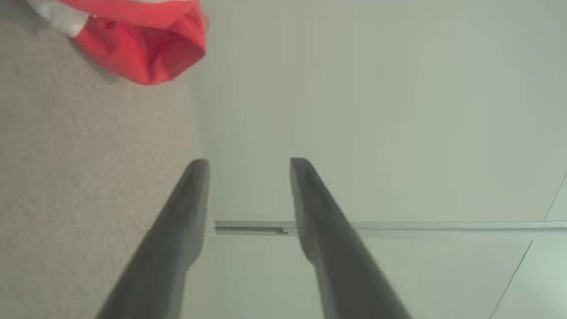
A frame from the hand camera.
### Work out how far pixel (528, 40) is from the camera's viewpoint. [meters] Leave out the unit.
0.677

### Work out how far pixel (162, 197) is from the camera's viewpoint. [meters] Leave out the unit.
0.309

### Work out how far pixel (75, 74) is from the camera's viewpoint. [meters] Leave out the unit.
0.177

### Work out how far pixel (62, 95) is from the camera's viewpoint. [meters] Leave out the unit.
0.167

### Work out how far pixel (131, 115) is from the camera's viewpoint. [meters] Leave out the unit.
0.247

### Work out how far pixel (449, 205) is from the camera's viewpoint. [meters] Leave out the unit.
0.900

